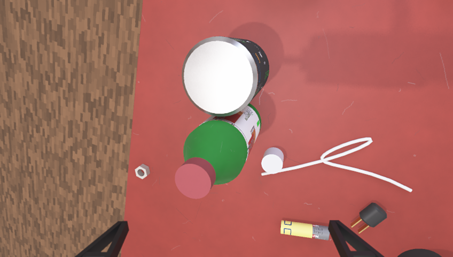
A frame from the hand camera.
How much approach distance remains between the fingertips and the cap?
22.2 cm
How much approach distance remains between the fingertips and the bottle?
12.3 cm
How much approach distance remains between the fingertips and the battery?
20.7 cm
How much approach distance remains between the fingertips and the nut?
28.9 cm
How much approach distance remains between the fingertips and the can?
16.6 cm
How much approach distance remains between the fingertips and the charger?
19.1 cm
